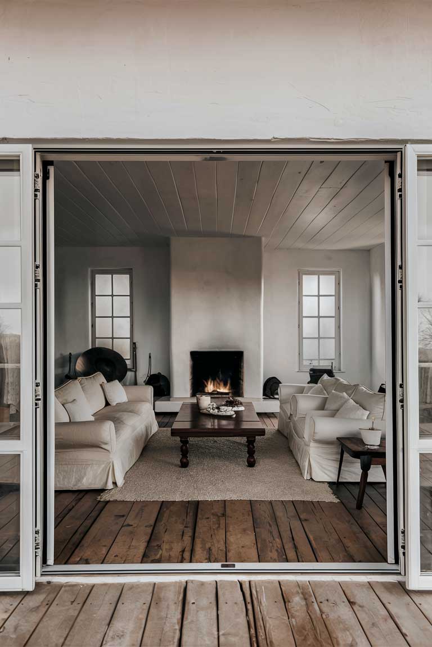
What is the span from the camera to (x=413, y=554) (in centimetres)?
240

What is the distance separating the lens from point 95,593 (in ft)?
7.84

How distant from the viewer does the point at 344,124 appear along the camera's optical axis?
2.51 meters

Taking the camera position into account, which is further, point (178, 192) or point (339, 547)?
point (178, 192)

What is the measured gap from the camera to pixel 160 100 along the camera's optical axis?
8.19 ft

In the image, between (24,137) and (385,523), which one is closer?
(24,137)

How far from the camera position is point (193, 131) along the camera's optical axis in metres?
2.51

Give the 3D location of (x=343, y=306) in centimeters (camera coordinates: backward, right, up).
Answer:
(-847, 228, 31)

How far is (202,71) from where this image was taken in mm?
2494

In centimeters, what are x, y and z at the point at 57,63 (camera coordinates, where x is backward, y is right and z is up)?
(-249, -83, 136)

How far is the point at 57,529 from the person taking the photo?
322cm

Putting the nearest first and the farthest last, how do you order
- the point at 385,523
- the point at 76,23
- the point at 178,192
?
the point at 76,23 < the point at 385,523 < the point at 178,192

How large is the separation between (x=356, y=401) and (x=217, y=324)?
344cm

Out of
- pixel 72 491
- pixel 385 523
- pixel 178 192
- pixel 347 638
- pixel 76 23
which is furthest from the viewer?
pixel 178 192

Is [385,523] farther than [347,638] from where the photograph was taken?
Yes

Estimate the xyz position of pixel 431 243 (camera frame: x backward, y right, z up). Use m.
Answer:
(-2.47, 1.12, 0.42)

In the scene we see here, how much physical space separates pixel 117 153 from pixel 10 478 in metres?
1.80

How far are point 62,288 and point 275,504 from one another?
5.87 metres

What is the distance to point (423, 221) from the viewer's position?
2.49m

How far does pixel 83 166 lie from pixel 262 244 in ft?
12.9

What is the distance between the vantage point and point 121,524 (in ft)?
10.8

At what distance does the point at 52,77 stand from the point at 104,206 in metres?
3.19

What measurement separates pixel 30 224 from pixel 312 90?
5.37 feet
